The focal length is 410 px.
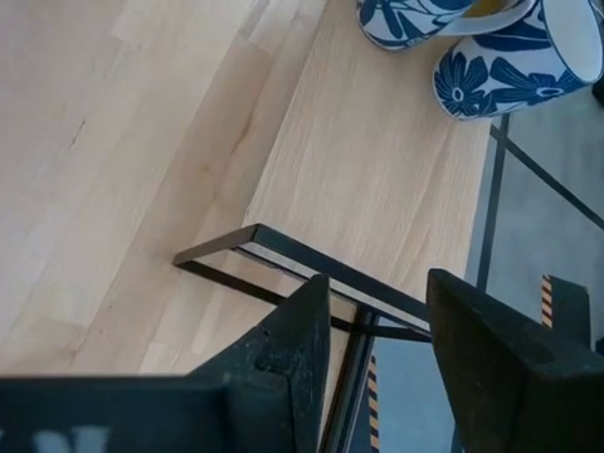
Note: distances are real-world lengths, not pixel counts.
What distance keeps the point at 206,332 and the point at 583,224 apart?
8.963ft

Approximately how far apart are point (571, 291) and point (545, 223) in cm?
42.7

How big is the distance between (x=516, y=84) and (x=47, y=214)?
0.371m

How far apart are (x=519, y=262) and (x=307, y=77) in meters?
2.074

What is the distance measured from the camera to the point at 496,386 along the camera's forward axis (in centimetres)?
6.5

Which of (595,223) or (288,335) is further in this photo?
(595,223)

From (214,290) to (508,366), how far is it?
0.344 m

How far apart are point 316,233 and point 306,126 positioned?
2.94 inches

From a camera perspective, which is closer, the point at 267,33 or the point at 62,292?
the point at 62,292

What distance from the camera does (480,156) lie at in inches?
14.80

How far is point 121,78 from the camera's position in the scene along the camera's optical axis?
37.0cm

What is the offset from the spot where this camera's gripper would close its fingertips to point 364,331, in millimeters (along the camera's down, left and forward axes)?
(95, -50, 327)

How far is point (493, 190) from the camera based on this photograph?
199.5cm

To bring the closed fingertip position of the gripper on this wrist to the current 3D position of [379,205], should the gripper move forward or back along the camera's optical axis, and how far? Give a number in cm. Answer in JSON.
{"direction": "forward", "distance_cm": 19.7}

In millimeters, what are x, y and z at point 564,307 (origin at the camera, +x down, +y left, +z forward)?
(450, -1455, 2160)

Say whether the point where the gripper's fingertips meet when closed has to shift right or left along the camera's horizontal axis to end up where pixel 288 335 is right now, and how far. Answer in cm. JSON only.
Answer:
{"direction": "left", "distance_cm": 2.0}

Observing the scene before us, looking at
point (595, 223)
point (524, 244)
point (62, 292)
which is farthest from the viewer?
point (595, 223)

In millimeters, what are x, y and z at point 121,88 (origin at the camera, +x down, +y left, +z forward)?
(-122, 159, 369)

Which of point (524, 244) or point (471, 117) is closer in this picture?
point (471, 117)

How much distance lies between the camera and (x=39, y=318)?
317mm

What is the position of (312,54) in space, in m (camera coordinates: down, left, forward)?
(-0.124, -0.008, 0.295)

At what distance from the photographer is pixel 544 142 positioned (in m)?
2.311

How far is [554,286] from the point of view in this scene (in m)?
2.141

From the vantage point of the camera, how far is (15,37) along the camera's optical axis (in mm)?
336

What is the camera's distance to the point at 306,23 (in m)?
0.482

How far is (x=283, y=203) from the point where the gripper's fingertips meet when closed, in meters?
0.163

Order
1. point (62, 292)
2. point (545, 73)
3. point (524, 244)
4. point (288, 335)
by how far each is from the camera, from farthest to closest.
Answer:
point (524, 244) > point (62, 292) > point (545, 73) > point (288, 335)
